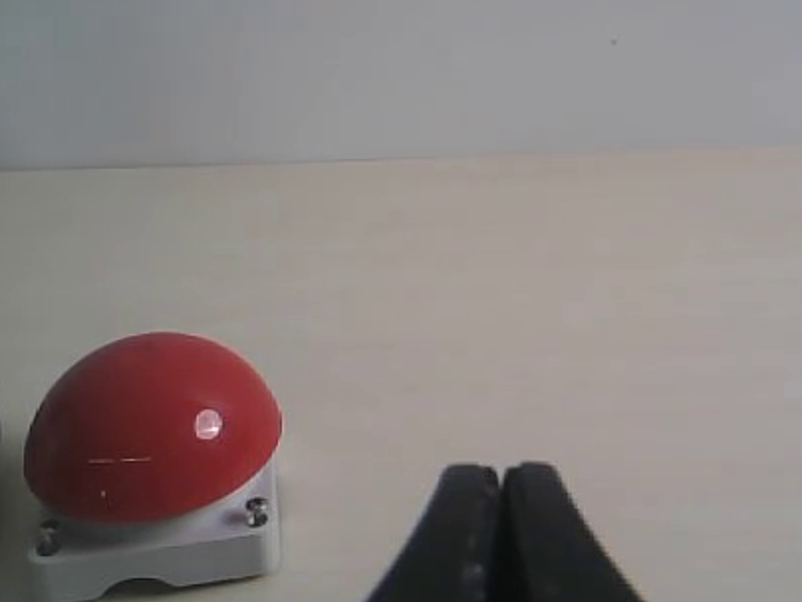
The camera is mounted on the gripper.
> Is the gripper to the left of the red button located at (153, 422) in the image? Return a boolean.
False
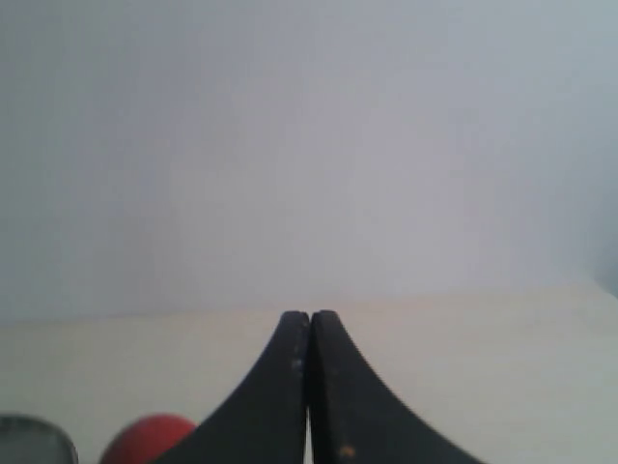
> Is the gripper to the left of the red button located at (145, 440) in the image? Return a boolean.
False
